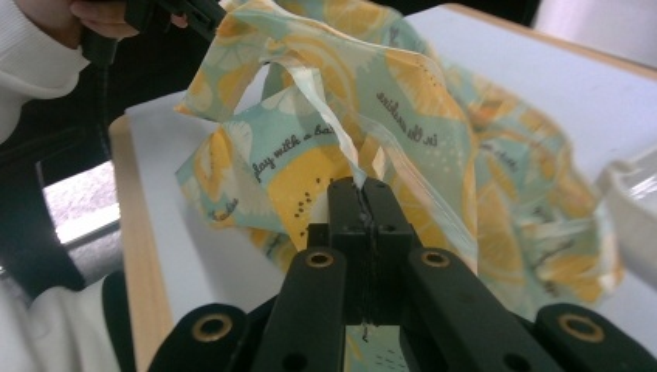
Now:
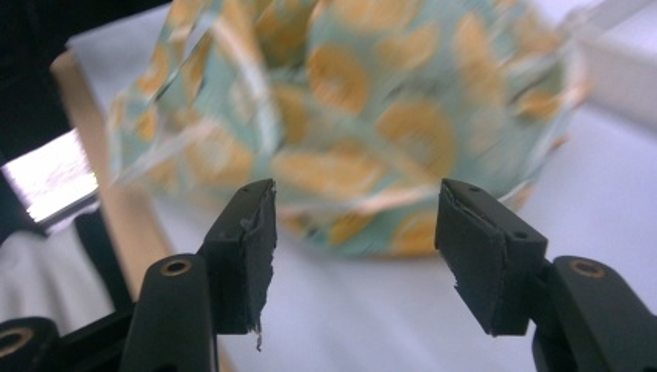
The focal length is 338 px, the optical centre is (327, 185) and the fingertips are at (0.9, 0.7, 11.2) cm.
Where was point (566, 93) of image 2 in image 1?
[603, 276]
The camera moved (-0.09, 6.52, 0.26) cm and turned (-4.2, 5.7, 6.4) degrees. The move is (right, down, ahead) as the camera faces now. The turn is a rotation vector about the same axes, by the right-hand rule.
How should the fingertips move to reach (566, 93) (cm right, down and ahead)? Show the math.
In image 1: (603, 276)
Lens distortion: small
With the camera's turn undone = (603, 276) rotated by (4.2, -5.7, -6.4) degrees = (554, 218)
Parallax in y = 218 - 93 = 125 px
Pixels from centre = 218 - 185 = 33 px
Depth = (focal length × move down - pixels from centre × move ahead) / parallax = (338 × 6.52 - 33 × 0.26) / 125 = (2203.76 - 8.58) / 125 = 2195.18 / 125 = 17.6 cm
Right of the camera = (x - centre x) × depth / focal length = (566 - 327) × 17.6 / 338 = 12.4 cm
Down from the camera = (y - centre y) × depth / focal length = (93 - 185) × 17.6 / 338 = -4.8 cm
From the fingertips = (right, down, depth) - fingertips = (12.4, -4.8, 17.6) - (0.9, 0.7, 11.2) = (11.5, -5.5, 6.4) cm
Between the fingers? no
